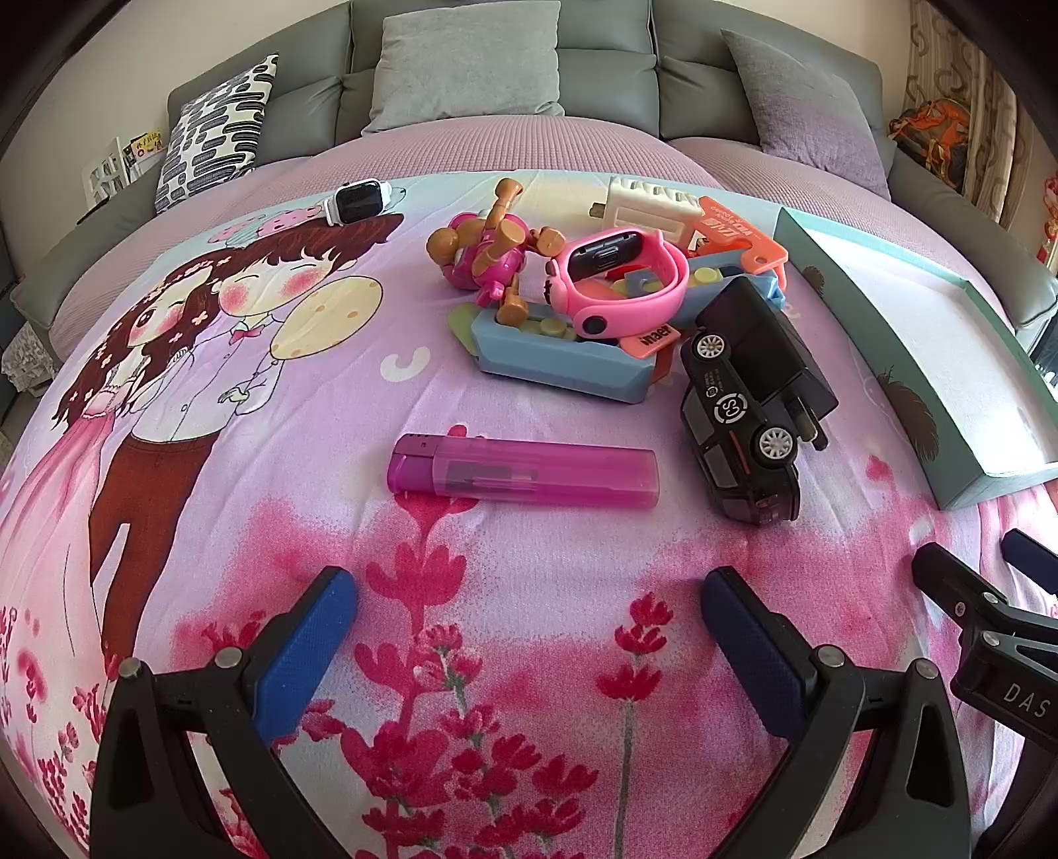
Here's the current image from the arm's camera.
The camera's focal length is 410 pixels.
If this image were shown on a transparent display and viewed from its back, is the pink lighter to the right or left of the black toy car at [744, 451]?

Right.

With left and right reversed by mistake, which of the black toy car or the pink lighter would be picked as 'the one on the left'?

The black toy car.

